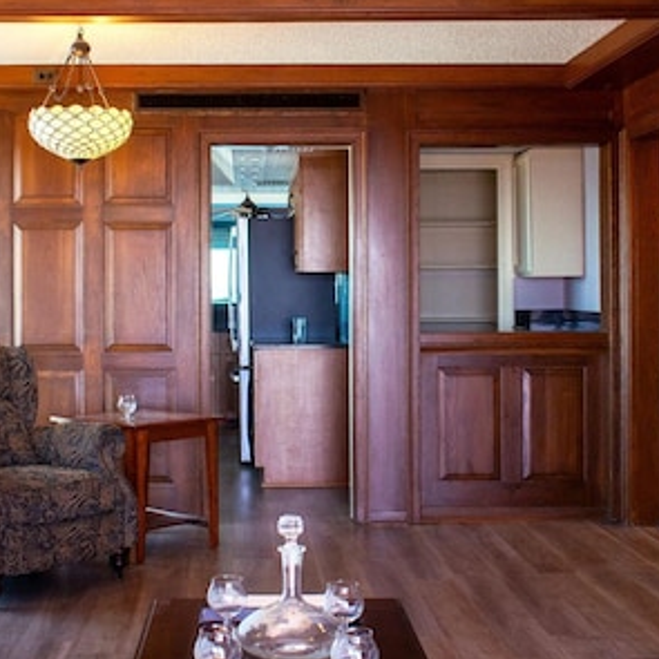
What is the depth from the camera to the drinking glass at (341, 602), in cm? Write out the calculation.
Edge pixels: (344, 579), (344, 625)
True size across the line of sight ≈ 10.4 cm
Size in pixels = 625 - 579 = 46 px
Focal length ≈ 1010 px
Distance from the camera = focal length × true size / size in pixels = 1010 × 10.4 / 46 = 228.3 cm
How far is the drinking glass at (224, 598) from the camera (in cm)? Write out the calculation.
Edge pixels: (227, 573), (227, 623)
True size across the line of sight ≈ 11.7 cm
Size in pixels = 623 - 573 = 50 px
Distance from the camera = focal length × true size / size in pixels = 1010 × 11.7 / 50 = 236.3 cm
